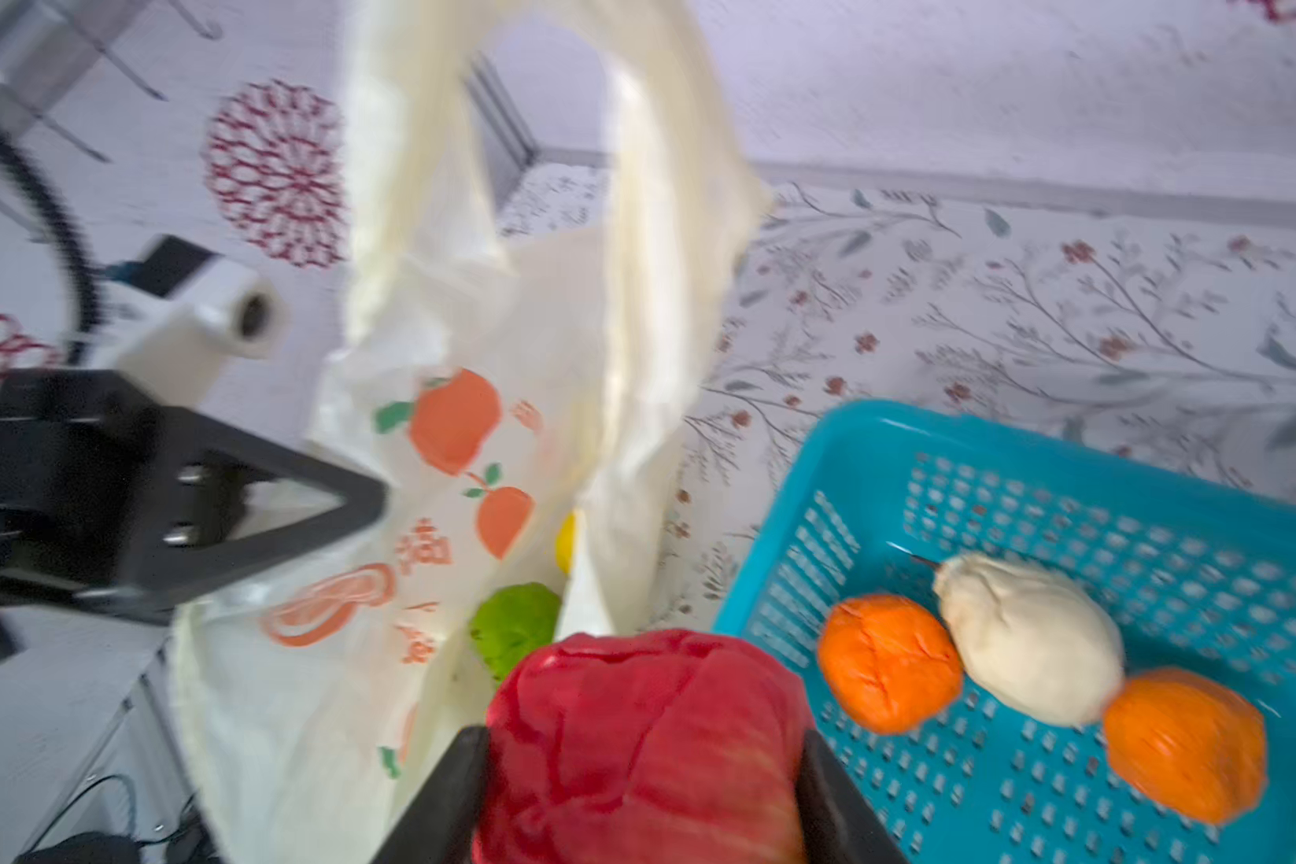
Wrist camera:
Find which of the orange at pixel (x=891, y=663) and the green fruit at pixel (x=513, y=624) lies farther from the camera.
The green fruit.
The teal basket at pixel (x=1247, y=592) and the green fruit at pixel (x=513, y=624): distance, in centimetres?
37.2 cm.
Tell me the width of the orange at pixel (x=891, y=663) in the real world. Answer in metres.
0.064 m.
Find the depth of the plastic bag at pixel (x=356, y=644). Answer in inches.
9.6 in.
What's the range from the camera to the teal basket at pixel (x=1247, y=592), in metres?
0.217 m.
